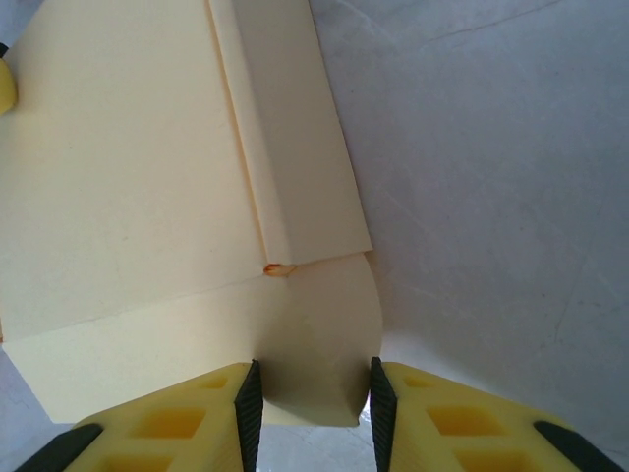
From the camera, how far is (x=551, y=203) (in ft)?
0.281

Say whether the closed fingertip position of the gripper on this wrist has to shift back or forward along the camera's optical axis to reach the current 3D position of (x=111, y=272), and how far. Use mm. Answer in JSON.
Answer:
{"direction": "forward", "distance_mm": 22}

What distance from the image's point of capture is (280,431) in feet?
0.443

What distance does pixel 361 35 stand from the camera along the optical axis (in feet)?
0.352

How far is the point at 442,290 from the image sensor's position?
0.330 ft

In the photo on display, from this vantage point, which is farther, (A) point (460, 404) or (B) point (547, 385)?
(B) point (547, 385)

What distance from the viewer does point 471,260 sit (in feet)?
0.315

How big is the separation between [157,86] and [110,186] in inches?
1.33

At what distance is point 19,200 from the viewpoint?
0.140m

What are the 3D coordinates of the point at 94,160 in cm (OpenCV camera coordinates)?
(-6.3, -2.2, 11.2)

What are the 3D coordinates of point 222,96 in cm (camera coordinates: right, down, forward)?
(-1.9, -3.1, 8.5)

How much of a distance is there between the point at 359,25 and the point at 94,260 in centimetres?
10.5

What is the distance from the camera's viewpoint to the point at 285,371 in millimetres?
90

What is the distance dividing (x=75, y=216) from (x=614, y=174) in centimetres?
14.4

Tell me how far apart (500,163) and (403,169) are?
24mm

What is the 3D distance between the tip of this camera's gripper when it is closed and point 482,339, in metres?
0.043

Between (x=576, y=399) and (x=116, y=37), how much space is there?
0.142 meters

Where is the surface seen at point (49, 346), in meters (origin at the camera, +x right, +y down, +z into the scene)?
(-0.097, 0.041, 0.142)

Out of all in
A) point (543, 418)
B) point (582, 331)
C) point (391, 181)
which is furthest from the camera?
point (391, 181)

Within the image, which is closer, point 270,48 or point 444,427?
point 444,427

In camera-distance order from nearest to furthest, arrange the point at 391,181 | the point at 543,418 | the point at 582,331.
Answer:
1. the point at 543,418
2. the point at 582,331
3. the point at 391,181

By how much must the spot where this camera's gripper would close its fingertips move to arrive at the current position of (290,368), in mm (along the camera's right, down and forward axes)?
(-6, -5, -3)

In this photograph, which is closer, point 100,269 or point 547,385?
point 547,385

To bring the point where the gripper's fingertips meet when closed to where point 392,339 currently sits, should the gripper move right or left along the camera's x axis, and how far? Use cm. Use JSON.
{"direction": "right", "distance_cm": 2.2}

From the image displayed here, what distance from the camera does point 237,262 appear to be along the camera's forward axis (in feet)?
0.291

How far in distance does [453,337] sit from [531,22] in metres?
0.076

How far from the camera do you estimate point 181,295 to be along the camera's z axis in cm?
10.0
